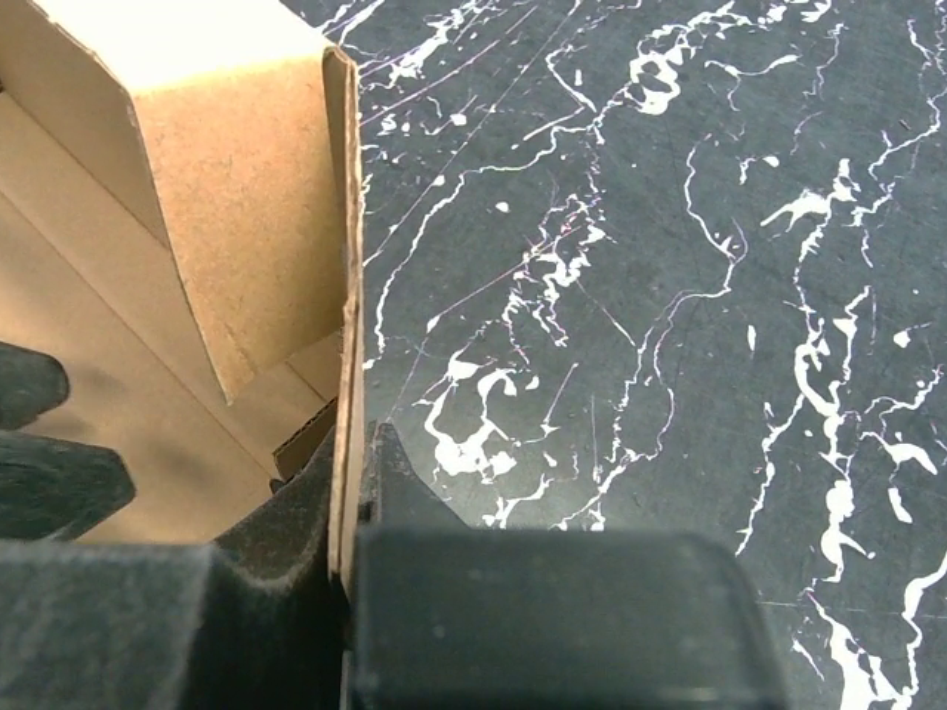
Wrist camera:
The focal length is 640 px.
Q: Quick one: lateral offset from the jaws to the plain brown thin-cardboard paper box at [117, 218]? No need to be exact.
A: 9 cm to the left.
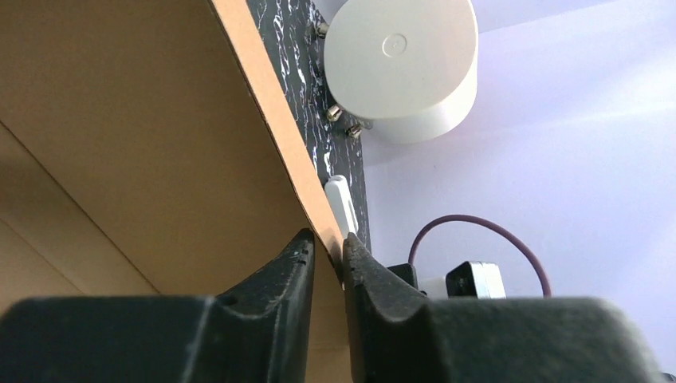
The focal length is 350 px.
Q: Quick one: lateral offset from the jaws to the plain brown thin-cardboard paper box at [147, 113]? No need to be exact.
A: 7 cm to the left.
